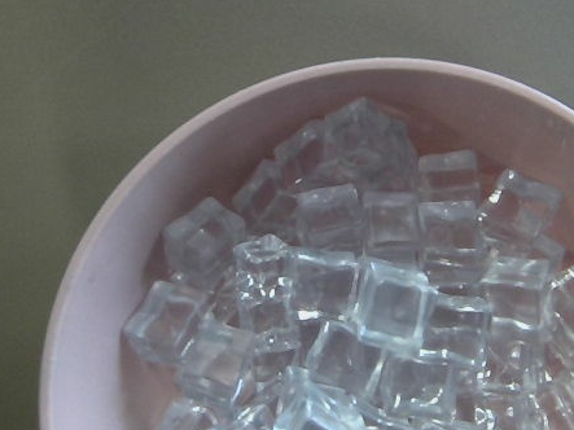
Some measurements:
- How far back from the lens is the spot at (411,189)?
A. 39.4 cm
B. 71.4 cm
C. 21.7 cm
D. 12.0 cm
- C
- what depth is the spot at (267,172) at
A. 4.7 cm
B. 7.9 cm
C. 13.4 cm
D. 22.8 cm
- D
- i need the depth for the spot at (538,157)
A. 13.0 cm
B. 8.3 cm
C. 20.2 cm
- C
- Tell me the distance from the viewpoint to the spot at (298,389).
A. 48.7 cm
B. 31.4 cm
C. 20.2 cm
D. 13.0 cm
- C
